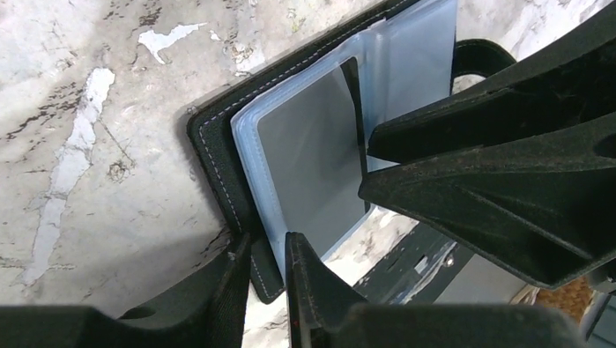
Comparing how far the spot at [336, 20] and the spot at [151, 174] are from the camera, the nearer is the spot at [151, 174].
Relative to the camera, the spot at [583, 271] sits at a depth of 13 cm.
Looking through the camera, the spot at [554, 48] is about 14 cm away.
